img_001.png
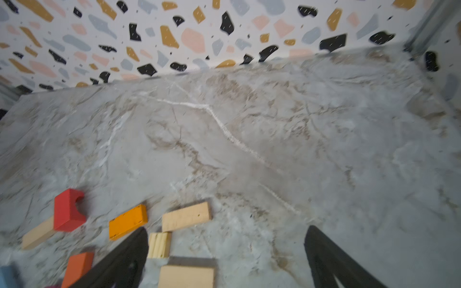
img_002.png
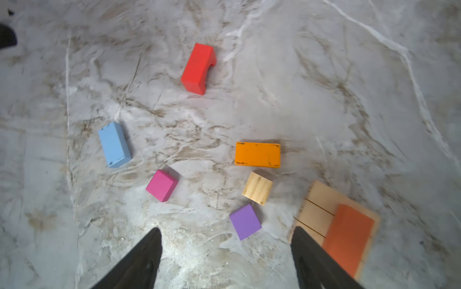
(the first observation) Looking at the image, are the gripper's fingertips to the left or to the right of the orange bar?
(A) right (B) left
A

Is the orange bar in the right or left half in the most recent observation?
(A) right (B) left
A

